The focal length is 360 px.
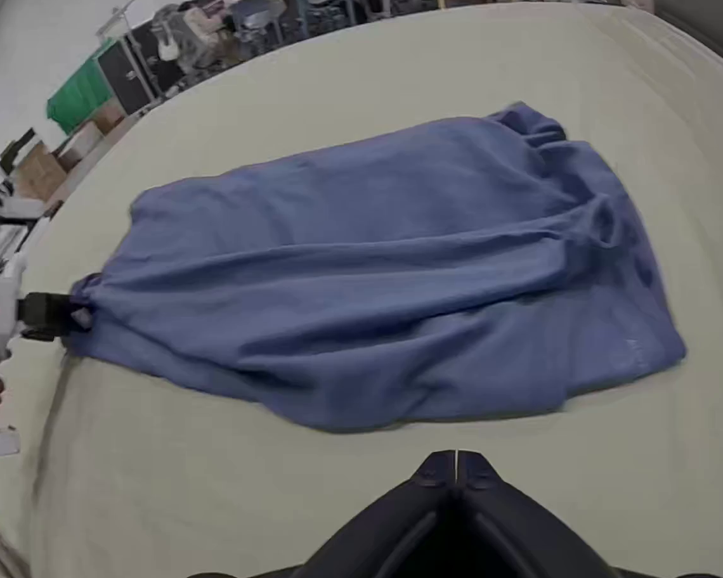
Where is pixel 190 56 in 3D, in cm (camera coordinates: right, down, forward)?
(-187.3, -229.9, 299.0)

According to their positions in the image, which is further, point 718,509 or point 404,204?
point 404,204

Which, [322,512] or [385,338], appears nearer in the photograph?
[322,512]

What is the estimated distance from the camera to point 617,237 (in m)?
0.200

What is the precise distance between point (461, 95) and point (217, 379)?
43.1cm

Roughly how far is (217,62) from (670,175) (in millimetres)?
4285

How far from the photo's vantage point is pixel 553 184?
252 millimetres

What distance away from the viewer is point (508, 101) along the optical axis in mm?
383

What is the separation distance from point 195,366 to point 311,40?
1157 mm

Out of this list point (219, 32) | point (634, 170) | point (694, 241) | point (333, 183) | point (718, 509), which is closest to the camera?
point (718, 509)

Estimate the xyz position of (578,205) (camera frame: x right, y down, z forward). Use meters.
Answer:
(0.158, -0.066, 0.231)

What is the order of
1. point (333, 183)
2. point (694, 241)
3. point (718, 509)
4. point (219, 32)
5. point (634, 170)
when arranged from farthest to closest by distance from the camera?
point (219, 32), point (333, 183), point (634, 170), point (694, 241), point (718, 509)

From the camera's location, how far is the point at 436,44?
615 mm

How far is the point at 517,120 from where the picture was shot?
0.315 meters

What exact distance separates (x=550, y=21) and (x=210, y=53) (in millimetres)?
3668

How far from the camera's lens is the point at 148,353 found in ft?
1.033

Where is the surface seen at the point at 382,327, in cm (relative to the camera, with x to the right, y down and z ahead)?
(1.4, 2.5, 23.5)

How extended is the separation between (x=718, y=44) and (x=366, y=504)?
3.115 feet

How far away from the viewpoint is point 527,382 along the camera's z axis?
183mm

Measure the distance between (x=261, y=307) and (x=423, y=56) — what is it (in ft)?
1.825

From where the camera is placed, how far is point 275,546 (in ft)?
0.588

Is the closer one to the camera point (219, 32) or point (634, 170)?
point (634, 170)

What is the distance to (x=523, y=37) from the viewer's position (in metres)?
0.544
